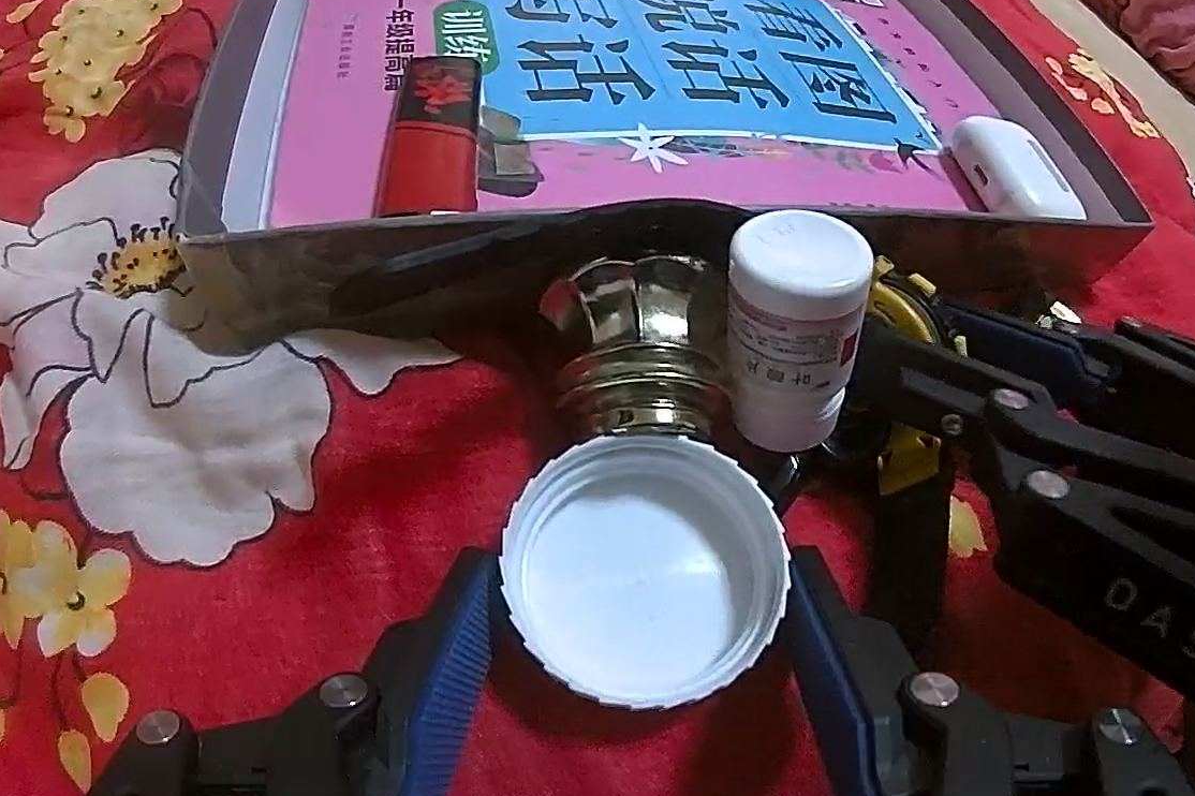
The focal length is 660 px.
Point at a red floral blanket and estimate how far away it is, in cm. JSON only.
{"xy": [273, 482], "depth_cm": 11.2}
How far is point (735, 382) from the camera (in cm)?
13.0
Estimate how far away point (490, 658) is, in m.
0.108
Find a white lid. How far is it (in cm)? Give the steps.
Pixel: (642, 549)
Endpoints: (502, 570), (787, 570)
Size in pixels = 787 - 502 = 285 px
True size ≈ 4.9 cm
Depth = focal length × true size / size in pixels = 660 × 4.9 / 285 = 11.3 cm
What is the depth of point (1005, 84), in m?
0.248
